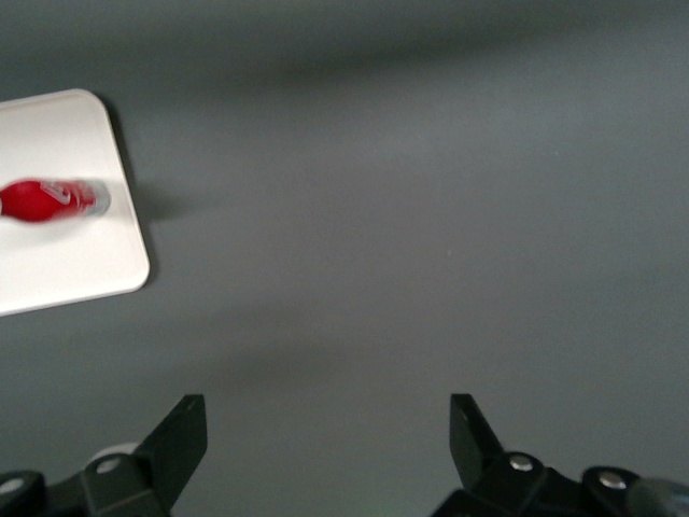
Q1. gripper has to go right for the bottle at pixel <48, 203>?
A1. No

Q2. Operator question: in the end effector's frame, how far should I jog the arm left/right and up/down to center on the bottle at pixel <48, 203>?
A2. 30.4cm left; 7.6cm up

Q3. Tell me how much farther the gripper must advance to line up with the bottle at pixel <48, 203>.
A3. Approximately 28.2cm

